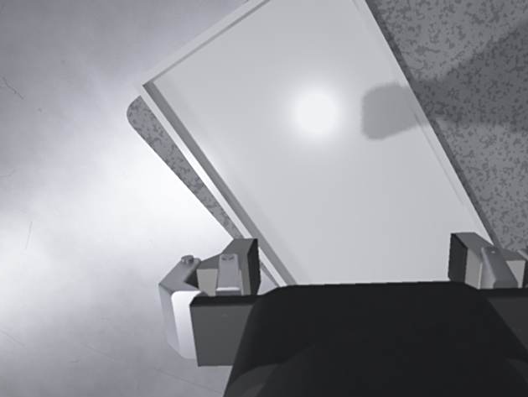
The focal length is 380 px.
The in-plane displacement between the gripper axis and the tray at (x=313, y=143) amounts to 20 millimeters to the left and 26 millimeters up.
The fingertips would draw even with the tray after a forward move of 162 millimeters.
To line up with the surface at (x=266, y=110), the gripper must shift left.
To grasp the surface at (x=116, y=113), the jaws have to slide left.
